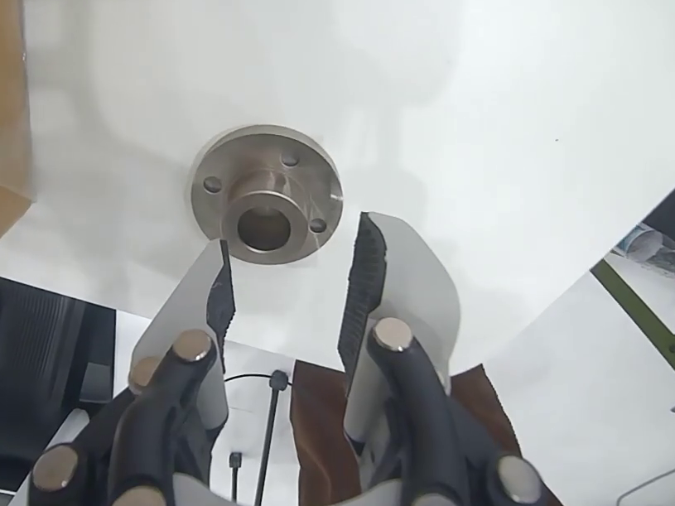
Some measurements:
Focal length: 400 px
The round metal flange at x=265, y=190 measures 2.2 inches across.
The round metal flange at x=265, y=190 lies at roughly 5.1 inches from the camera.
